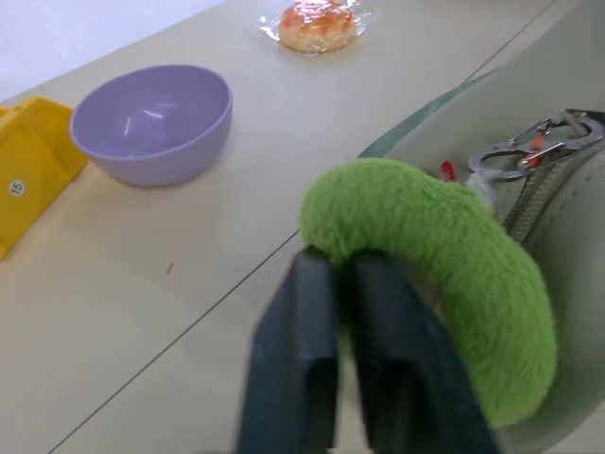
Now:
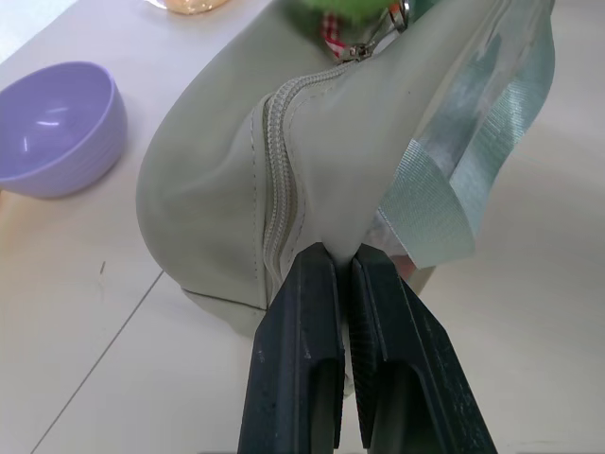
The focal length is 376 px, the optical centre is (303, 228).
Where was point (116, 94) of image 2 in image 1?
[231, 105]
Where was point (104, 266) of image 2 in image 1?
[173, 267]
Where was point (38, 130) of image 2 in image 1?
[141, 119]
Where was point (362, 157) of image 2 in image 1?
out of view
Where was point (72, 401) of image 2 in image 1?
[111, 401]
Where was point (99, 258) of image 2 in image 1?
[170, 258]
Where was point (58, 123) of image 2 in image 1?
[162, 117]
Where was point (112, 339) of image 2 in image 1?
[167, 345]
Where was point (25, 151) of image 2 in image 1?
[124, 136]
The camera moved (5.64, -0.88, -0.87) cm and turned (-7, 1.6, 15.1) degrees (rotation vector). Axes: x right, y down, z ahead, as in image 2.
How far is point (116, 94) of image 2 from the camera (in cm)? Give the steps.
Same point in image 1: (231, 105)
Lens distortion: small
Corrected for the turn = (231, 105) rotated by (7, -1.6, -15.1) degrees = (179, 77)
Parallax in x = 179 − 116 = 63 px
Pixels from centre = 179 − 303 = -124 px
Depth = (focal length × move right − pixels from centre × move ahead) ÷ parallax = (376 × 5.64 − (-124) × (-0.87)) ÷ 63 = (2120.64 − 107.88) ÷ 63 = 2012.76 ÷ 63 = 31.9 cm
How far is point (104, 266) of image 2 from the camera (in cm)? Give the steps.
Same point in image 1: (173, 267)
Lens distortion: small
Corrected for the turn = (173, 267) rotated by (7, -1.6, -15.1) degrees = (171, 255)
Parallax in x = 171 − 104 = 67 px
Pixels from centre = 171 − 303 = -132 px
Depth = (focal length × move right − pixels from centre × move ahead) ÷ parallax = (376 × 5.64 − (-132) × (-0.87)) ÷ 67 = (2120.64 − 114.84) ÷ 67 = 2005.8 ÷ 67 = 29.9 cm
